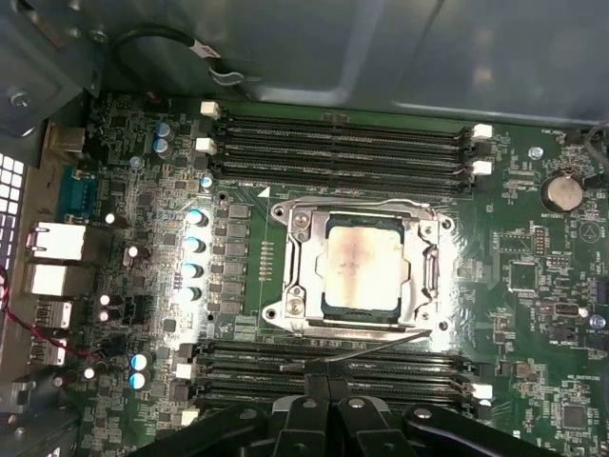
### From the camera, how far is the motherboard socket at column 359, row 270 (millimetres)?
202

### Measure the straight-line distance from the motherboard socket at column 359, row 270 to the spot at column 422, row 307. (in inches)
1.6

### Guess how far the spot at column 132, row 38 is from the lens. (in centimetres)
16.0

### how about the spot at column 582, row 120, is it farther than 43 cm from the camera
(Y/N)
N

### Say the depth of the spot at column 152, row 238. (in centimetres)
20.9

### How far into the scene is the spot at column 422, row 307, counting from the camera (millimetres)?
203

